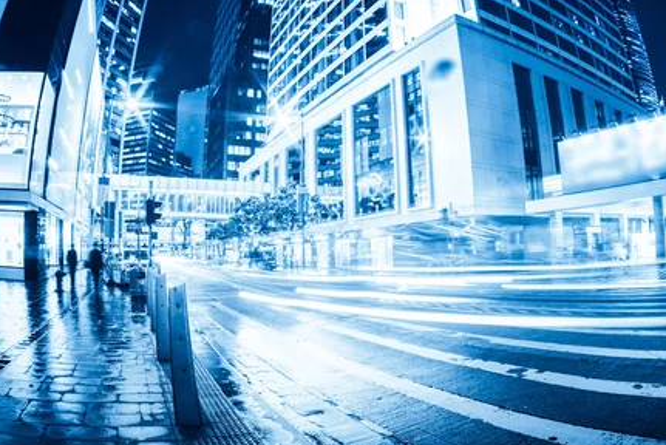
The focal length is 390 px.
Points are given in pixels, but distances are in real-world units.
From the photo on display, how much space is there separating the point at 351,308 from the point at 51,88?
2010 centimetres

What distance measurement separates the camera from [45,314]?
10.7 metres

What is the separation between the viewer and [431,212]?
35395 millimetres

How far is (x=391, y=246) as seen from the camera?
41522 millimetres

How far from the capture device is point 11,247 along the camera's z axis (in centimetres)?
2103

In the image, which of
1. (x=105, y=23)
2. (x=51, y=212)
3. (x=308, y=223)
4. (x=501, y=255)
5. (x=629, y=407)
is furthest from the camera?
(x=105, y=23)

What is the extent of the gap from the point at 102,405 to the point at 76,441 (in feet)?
3.16

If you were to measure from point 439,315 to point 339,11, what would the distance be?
186 feet

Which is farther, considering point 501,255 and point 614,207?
point 501,255

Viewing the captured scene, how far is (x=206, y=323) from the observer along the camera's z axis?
405 inches

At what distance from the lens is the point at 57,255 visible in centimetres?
2747

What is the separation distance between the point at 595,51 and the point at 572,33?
6905 mm

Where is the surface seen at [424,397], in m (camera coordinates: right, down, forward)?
(1.09, 2.04, 4.59)

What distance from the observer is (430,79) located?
3564 centimetres

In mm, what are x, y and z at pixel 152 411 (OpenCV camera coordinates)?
(-1856, 1958, 4358)

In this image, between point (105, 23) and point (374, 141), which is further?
point (105, 23)

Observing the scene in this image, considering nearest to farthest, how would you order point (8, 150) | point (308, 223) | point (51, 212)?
point (8, 150) < point (51, 212) < point (308, 223)

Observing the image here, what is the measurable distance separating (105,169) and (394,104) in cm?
5565

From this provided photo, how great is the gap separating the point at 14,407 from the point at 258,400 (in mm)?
2401

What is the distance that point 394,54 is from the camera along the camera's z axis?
39.7m

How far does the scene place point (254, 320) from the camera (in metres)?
10.6

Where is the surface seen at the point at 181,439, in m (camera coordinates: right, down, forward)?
(-1.31, 1.91, 3.69)

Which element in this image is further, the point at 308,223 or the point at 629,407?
the point at 308,223
